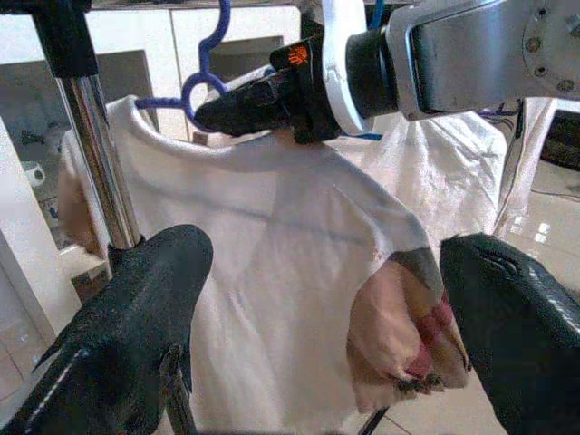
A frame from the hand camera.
Straight-line distance, the surface at (230, 99) to the surface at (492, 288): twenty centimetres.
The distance from the camera to the surface at (411, 261) is twenty-seven centimetres.
A string stretched from the surface at (449, 103) to the surface at (179, 280) would measure sixteen centimetres.
Measured in 3D, the distance from the surface at (518, 176) to the surface at (305, 301) is forty-five centimetres.
The camera is separated from the surface at (518, 176) by fifty-eight centimetres.
The z-distance from the camera to the surface at (179, 280) is eight centimetres.
Looking through the camera, the surface at (492, 288) is about eight centimetres away.
